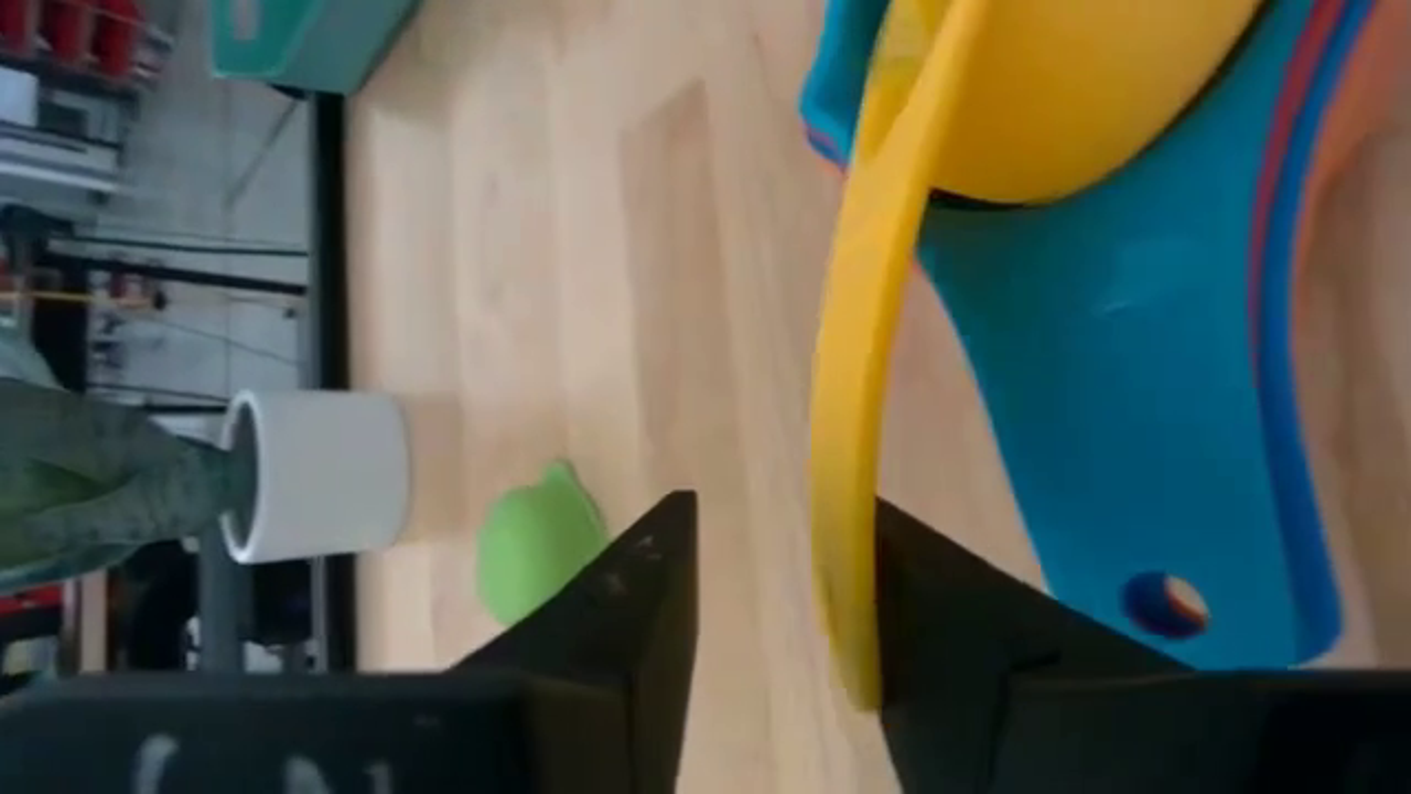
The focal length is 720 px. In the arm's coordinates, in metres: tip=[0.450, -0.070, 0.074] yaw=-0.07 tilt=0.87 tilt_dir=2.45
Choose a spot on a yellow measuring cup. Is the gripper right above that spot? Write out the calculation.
Yellow measuring cup: at (1026, 89)
Spot straight below the gripper: (992, 513)
Offset right in the image ≈ 0.041 m
Offset up in the image ≈ 0.054 m
Image right, in the arm's axes = (cos(yaw), sin(yaw)) = (cos(-0.07), sin(-0.07)) = (0.998, -0.070)
Image up, in the arm's axes = (-sin(yaw), cos(yaw)) = (0.070, 0.998)
Move = offset right * image right + offset up * image up = 0.041 * (0.998, -0.070) + 0.054 * (0.070, 0.998) = (0.045, 0.051) m
Goal = tip + move = (0.450, -0.070) + (0.045, 0.051) = (0.495, -0.019) m
Length of the move = sqrt(0.045^2 + 0.051^2) = 0.068 m
Lined up (within 0.02 m)? 0.068 >= 0.02, so no
